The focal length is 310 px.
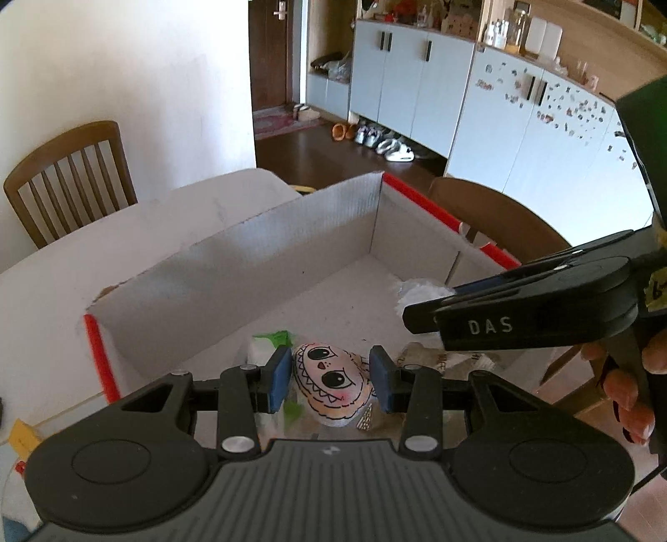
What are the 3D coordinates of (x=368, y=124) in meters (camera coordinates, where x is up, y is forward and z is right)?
(1.234, 2.277, 0.307)

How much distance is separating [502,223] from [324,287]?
312mm

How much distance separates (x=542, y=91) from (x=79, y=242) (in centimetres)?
182.5

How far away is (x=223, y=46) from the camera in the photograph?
827 mm

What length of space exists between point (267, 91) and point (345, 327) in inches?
116.17

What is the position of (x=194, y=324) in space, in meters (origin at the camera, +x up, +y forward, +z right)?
(-0.038, 0.242, -0.113)

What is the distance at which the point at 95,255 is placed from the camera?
1.113 feet

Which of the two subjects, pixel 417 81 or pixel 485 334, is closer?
pixel 485 334

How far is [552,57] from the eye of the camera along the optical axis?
1044 millimetres

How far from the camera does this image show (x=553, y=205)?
1352 millimetres

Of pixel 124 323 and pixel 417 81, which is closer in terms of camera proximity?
pixel 124 323

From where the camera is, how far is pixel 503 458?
0.049 m

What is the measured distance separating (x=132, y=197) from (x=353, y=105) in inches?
75.95

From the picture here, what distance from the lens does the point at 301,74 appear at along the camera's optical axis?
2421 millimetres

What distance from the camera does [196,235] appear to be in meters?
0.370

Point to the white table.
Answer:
(46,300)

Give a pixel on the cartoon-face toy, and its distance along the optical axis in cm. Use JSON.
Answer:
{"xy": [332, 386], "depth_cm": 13.5}

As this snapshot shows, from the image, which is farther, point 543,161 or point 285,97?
point 285,97

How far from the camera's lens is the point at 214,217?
1.296 feet
